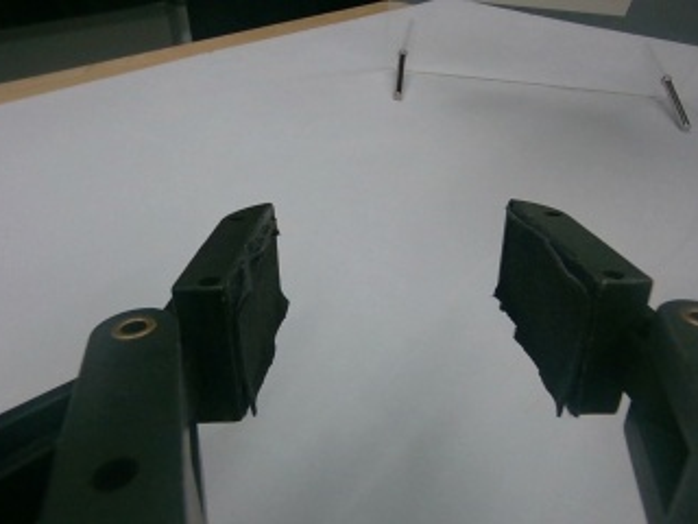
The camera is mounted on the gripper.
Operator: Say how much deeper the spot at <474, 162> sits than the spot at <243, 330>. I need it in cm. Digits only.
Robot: 21.3
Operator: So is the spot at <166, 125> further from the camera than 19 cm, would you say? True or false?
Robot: True.
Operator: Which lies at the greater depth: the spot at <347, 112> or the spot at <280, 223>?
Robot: spot at <347, 112>
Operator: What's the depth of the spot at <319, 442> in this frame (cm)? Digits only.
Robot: 14.6
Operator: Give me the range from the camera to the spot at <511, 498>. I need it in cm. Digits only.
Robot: 13.4
